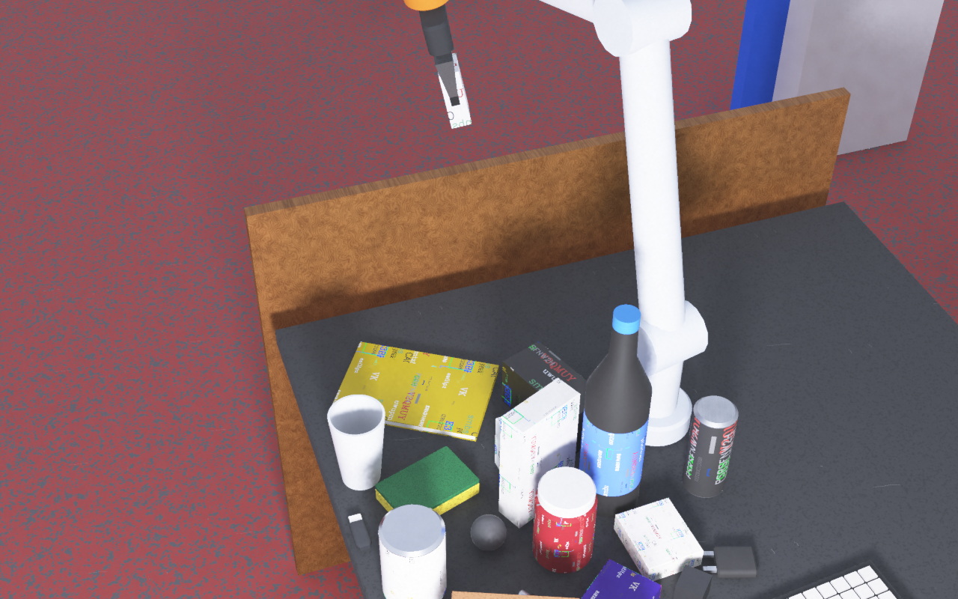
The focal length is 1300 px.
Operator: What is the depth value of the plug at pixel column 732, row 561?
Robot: Roughly 1.52 m.
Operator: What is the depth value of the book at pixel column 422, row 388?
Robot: Roughly 1.74 m.
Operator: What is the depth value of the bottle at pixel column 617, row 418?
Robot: Roughly 1.47 m.
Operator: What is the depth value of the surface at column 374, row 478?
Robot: Roughly 1.61 m.
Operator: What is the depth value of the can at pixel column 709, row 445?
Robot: Roughly 1.54 m.
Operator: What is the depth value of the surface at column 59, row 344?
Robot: Roughly 2.74 m.
